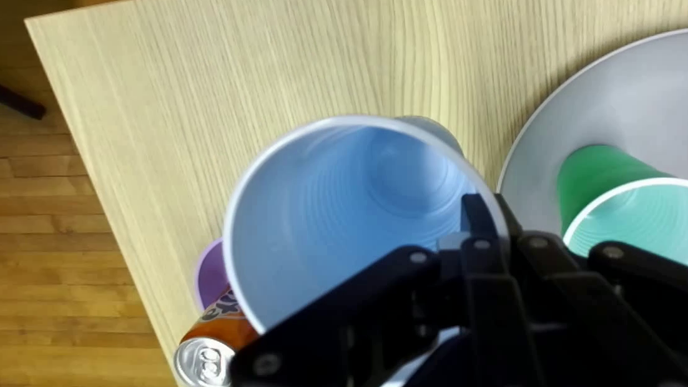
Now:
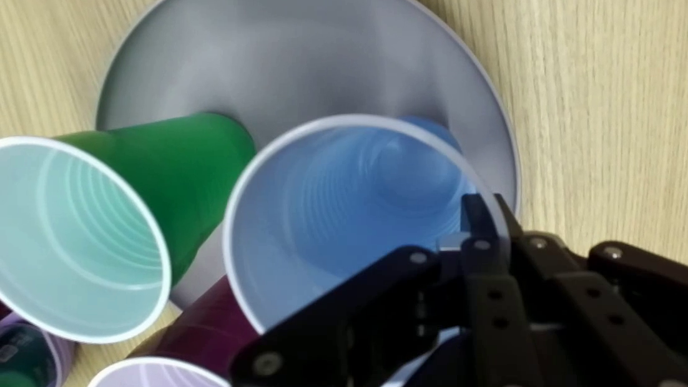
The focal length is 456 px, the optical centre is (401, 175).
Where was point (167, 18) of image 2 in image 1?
[595, 71]
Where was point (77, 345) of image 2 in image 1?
hidden
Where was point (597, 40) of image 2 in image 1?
out of view
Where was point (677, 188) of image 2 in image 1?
out of view
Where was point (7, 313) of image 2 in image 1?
hidden
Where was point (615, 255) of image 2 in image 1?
on the gripper
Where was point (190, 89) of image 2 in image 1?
[589, 127]
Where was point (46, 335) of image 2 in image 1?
hidden
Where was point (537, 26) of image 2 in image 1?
out of view
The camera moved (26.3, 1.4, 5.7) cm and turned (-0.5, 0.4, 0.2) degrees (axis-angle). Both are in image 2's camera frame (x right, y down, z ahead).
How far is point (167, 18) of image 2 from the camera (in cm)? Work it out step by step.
Same point in image 1: (595, 71)
Lens distortion: small
Without the rotation = (595, 71) rotated by (0.5, -0.4, -0.2) degrees = (591, 66)
Shift in x = 591 - 167 = 424 px
Pixels from centre = 591 - 401 = 190 px
Depth = (focal length · move right - pixels from centre · move ahead) / shift = (456 · 26.3 - 190 · 5.7) / 424 = (11992.8 - 1083) / 424 = 10909.8 / 424 = 25.7 cm
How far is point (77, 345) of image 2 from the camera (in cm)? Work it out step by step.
Same point in image 1: hidden, so can't triangulate
Depth by eye ≈ 36.8 cm
